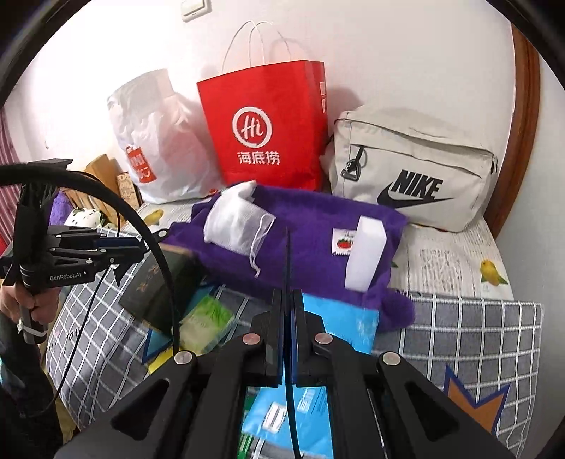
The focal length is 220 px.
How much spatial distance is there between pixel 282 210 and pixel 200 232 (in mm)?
161

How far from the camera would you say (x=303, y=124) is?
1.083ft

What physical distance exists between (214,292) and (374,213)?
0.288 meters

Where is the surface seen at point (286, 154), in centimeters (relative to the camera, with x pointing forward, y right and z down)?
(38.1, 0.0, -15.8)

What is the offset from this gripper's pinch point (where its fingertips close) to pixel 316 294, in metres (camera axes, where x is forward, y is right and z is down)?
(0.144, 0.036, 0.034)

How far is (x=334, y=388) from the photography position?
0.178ft

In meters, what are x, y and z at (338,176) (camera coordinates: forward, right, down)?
(0.374, 0.092, -0.116)

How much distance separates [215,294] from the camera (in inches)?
11.74

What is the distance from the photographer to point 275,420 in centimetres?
13.4

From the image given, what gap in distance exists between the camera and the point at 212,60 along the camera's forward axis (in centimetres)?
38.2

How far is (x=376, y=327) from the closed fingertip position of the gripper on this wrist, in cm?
11.5

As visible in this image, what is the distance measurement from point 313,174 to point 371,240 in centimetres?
21.7

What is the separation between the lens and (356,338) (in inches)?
7.07

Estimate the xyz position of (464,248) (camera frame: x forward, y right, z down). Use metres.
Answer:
(0.305, 0.329, 0.014)

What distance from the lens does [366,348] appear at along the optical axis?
0.172 metres

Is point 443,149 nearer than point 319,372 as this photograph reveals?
No

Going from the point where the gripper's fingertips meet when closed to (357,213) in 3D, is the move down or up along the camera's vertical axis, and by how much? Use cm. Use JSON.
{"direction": "up", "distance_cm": 8.4}

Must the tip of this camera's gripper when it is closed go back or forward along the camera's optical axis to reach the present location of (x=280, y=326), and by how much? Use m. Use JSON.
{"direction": "back", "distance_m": 0.041}

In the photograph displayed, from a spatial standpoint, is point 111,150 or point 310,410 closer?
point 310,410

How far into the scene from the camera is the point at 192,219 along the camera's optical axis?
0.373 m

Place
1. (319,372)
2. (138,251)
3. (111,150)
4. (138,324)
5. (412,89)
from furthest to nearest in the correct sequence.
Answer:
1. (111,150)
2. (412,89)
3. (138,324)
4. (138,251)
5. (319,372)

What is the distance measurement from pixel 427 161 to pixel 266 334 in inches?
14.53

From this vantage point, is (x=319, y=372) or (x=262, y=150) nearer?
(x=319, y=372)

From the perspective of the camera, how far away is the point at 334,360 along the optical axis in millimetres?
65

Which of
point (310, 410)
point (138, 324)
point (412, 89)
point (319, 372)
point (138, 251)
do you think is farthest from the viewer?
point (412, 89)

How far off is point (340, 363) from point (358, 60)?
1.669 feet

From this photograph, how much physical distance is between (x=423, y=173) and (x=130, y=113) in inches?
22.64
